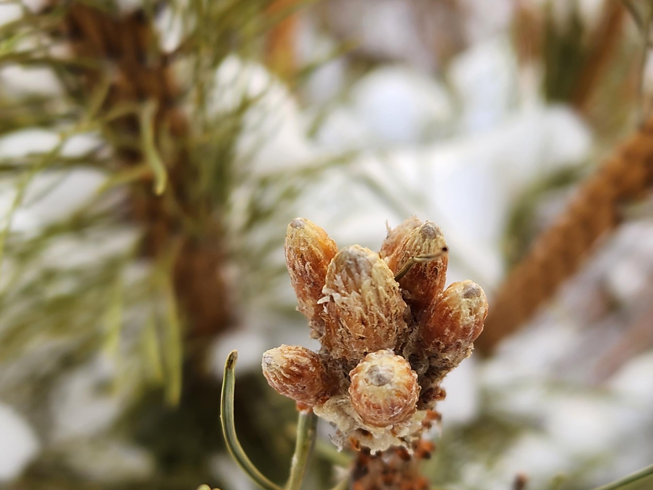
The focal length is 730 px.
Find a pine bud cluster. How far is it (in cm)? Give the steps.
Position in the image: (376, 330)
Opposite edges: (356, 444), (394, 228)
Size in the image = √((394 - 356)² + (444 - 228)²) = 219 px
Real size ≈ 2.5 cm
Depth = focal length · real size / size in the image = 730 · 2.5 / 219 = 8.3 cm
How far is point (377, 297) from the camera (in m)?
0.080
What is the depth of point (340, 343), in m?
0.085
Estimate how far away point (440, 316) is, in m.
0.083
